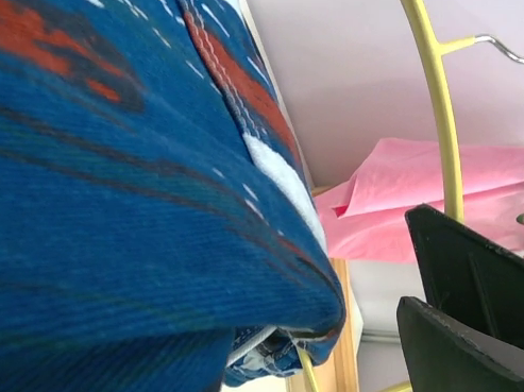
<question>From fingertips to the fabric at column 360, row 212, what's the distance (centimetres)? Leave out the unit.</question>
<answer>37.6</answer>
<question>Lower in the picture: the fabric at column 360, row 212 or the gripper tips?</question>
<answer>the gripper tips</answer>
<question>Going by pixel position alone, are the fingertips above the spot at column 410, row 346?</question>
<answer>yes</answer>
